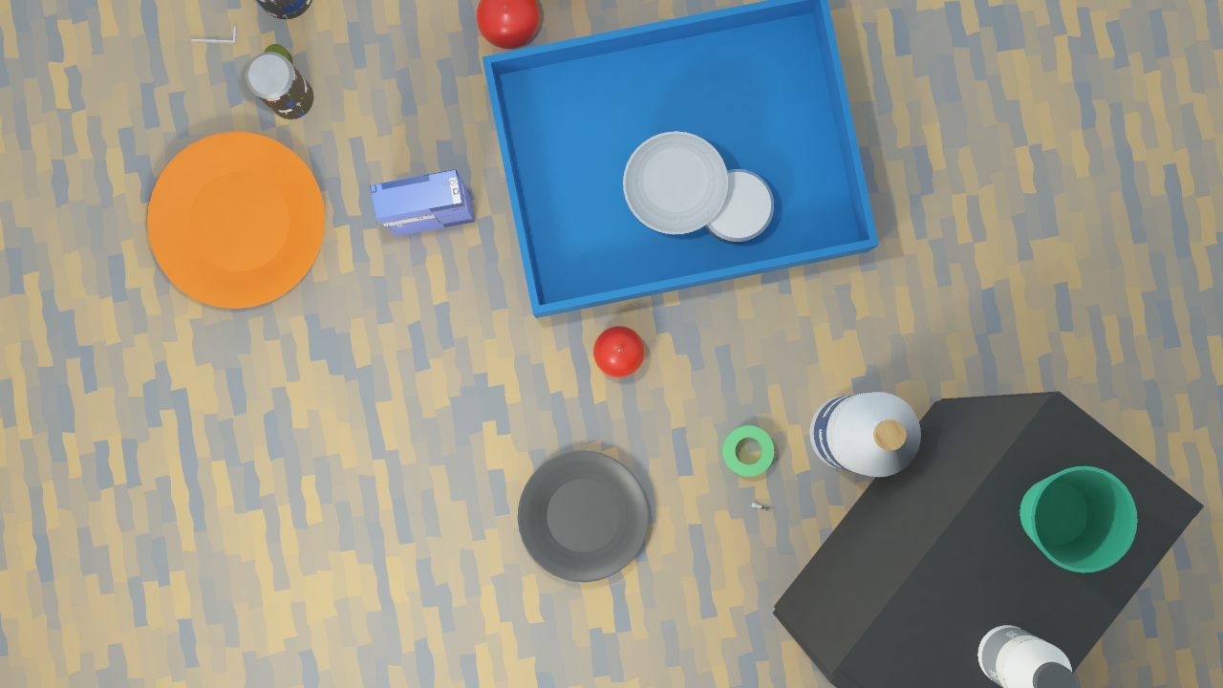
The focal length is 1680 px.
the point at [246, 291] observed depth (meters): 1.96
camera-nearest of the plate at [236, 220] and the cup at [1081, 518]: cup
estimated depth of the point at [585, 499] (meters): 1.96
